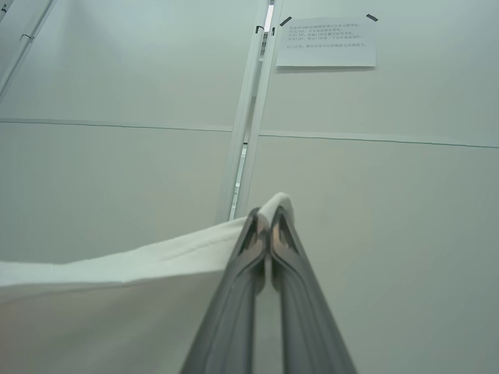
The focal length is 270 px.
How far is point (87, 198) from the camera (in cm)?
85.0
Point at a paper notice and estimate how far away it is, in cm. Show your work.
Pixel: (327, 42)
Edges: (277, 42), (375, 42)
Size in pixels = 375 - 277 = 98 px
True size ~ 33.6 cm
Distance from the camera = focal length * true size / size in pixels = 270 * 33.6 / 98 = 92.6 cm
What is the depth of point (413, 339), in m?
0.589
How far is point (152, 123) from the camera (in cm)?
91.7
